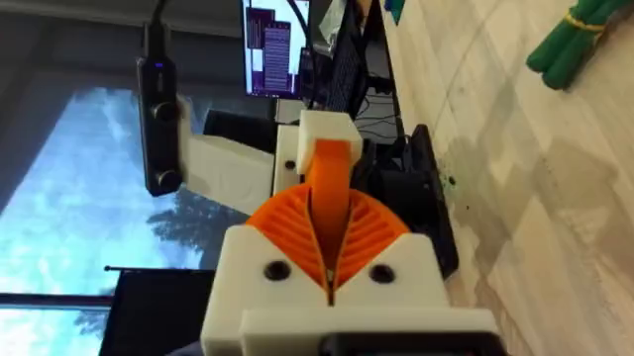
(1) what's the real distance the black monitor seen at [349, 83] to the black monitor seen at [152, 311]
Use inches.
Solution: 49.5 inches.
